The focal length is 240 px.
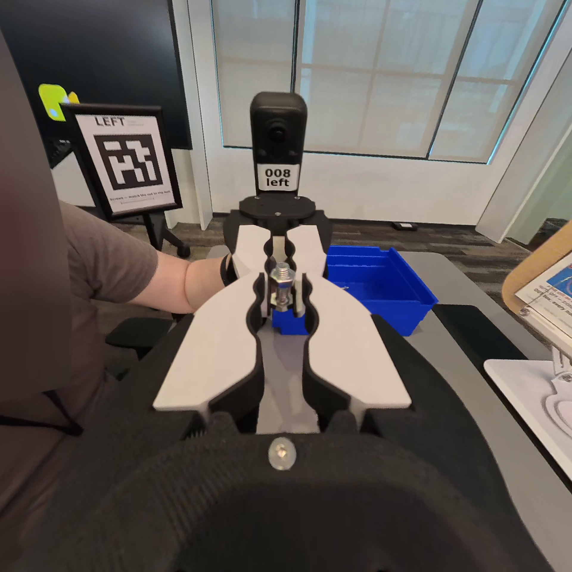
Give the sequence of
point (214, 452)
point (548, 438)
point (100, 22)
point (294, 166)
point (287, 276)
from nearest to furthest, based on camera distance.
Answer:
point (214, 452) < point (287, 276) < point (294, 166) < point (548, 438) < point (100, 22)

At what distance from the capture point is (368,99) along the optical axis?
2389 millimetres

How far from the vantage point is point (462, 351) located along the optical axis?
1.525ft

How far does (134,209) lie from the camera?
816 millimetres

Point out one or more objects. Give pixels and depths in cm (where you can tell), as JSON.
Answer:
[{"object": "white stand", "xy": [532, 390], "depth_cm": 40.1}, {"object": "bin", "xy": [390, 297]}]

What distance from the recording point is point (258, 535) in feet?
0.131

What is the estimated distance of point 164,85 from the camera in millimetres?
1095

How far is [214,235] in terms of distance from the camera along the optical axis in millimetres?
2531

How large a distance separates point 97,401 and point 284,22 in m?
2.996

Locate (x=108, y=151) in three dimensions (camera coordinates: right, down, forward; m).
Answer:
(-0.518, -0.394, 0.701)

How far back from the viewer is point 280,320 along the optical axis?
0.443 metres

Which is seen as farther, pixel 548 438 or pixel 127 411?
pixel 548 438

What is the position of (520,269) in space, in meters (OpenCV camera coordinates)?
(0.377, -0.026, 0.387)

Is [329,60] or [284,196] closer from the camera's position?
[284,196]

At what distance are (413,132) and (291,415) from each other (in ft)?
10.383

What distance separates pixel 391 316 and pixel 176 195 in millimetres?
831

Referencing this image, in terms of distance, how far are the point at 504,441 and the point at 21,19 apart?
1978 mm

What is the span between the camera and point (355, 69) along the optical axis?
2.259m
